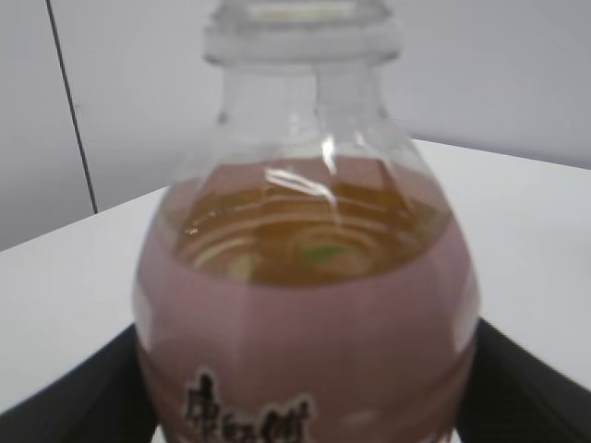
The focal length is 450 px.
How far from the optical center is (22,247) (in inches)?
15.80

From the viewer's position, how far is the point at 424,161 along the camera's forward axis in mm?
563

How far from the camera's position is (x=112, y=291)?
0.34 meters

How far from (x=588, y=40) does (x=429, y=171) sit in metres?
0.23

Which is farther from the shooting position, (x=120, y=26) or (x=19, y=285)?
(x=120, y=26)

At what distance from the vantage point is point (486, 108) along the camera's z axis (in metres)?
0.61

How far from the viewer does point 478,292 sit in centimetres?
32.8

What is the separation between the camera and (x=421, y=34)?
0.63 metres

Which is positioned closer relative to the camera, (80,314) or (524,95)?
(80,314)

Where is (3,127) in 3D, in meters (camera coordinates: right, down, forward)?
(-0.276, -0.074, 0.433)

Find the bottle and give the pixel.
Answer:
(305,305)

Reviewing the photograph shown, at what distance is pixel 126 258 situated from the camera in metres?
0.38

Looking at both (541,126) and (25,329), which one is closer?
(25,329)

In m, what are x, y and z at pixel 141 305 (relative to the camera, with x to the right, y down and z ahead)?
(-0.108, 0.069, 0.320)

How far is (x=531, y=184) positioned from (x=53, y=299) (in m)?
0.47

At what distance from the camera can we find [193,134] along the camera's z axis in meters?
0.60

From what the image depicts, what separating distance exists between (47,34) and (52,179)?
14.3 cm

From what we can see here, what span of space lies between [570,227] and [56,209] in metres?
0.51
